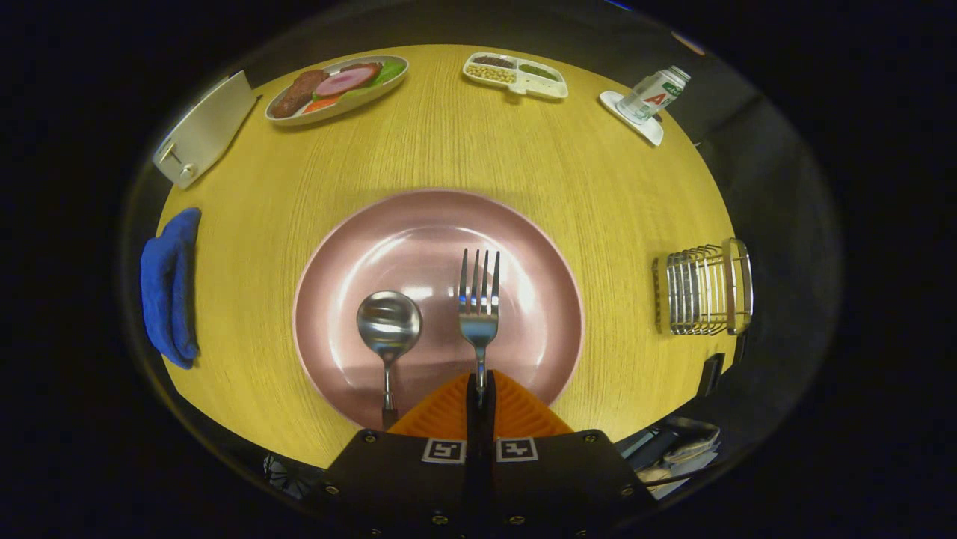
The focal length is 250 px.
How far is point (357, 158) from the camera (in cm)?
18.0
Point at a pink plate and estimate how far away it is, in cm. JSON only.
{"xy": [390, 249], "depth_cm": 16.4}
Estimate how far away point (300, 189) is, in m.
0.164
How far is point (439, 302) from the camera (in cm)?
17.2
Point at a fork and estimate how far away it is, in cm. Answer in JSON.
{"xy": [476, 335], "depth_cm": 13.7}
